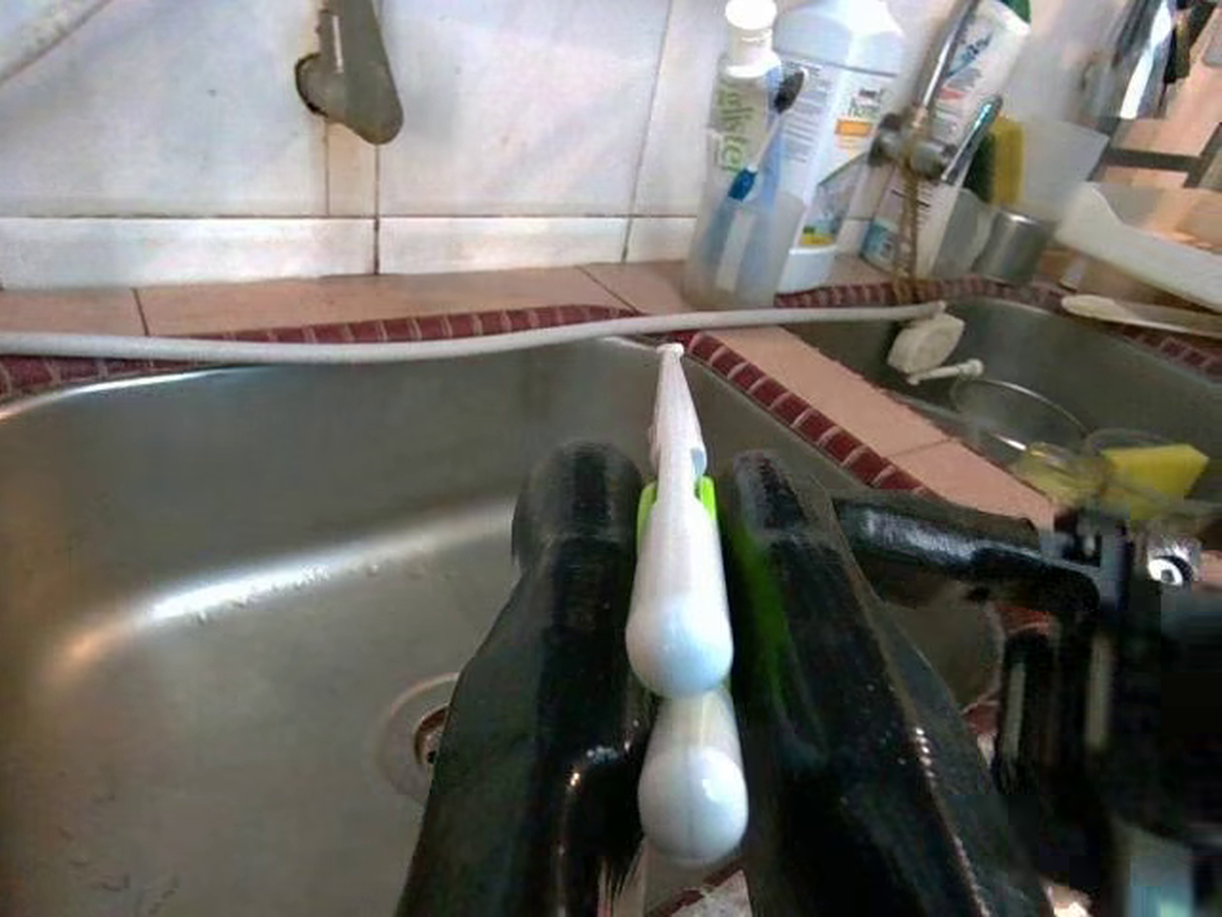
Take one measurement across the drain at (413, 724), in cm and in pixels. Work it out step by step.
Actual span ≈ 6.2 cm
Edge pixels: (397, 789), (425, 682)
Apparent span = √((425 - 397)² + (789 - 682)²) = 111 px
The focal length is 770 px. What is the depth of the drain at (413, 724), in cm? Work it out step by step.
Depth = focal length × actual span / apparent span = 770 × 6.2 / 111 = 43.0 cm
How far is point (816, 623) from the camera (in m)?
0.066
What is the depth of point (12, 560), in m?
0.335
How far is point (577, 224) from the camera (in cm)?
56.0
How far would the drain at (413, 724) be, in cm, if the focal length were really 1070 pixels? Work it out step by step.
Depth = focal length × actual span / apparent span = 1070 × 6.2 / 111 = 59.8 cm
